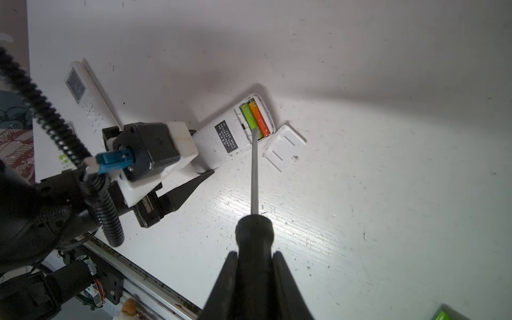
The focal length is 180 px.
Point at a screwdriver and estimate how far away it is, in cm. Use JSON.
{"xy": [255, 302], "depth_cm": 5.7}
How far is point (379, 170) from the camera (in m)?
0.193
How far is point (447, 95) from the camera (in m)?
0.167
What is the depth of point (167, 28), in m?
0.265
